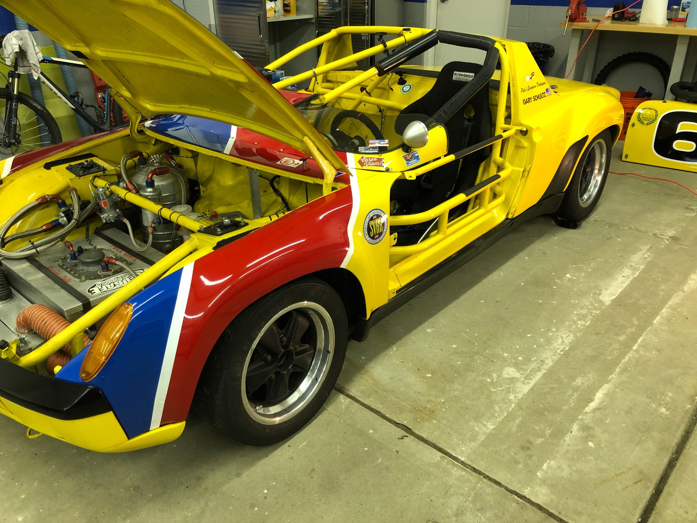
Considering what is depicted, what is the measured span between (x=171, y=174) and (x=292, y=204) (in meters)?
0.59

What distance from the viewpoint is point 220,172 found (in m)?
2.57

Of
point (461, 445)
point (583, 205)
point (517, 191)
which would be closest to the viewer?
point (461, 445)

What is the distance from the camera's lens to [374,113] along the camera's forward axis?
2.54m

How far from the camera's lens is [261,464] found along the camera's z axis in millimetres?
1962

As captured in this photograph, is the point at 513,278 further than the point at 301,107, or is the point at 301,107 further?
the point at 513,278

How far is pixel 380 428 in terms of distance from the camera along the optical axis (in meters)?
2.12

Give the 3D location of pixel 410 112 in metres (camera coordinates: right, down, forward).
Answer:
(0.33, -0.80, 2.79)

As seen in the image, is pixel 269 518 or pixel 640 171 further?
pixel 640 171

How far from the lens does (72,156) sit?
266 cm

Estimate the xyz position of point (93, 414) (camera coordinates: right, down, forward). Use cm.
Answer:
(-73, 43, 148)

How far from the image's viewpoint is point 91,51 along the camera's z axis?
2.03m

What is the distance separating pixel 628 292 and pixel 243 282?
7.86 ft

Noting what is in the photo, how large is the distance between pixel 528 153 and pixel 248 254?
183cm

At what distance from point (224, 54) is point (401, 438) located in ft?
5.00

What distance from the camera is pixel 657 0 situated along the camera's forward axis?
488 centimetres

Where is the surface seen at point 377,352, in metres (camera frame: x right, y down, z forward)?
(0.14, 0.45, 2.55)

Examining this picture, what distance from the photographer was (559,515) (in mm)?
1773

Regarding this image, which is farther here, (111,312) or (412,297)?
(412,297)

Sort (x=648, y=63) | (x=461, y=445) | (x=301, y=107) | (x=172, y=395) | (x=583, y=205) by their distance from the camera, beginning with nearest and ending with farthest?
1. (x=172, y=395)
2. (x=461, y=445)
3. (x=301, y=107)
4. (x=583, y=205)
5. (x=648, y=63)

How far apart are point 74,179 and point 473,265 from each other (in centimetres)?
232

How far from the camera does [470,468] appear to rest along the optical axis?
6.37 ft

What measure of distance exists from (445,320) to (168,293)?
5.40 ft
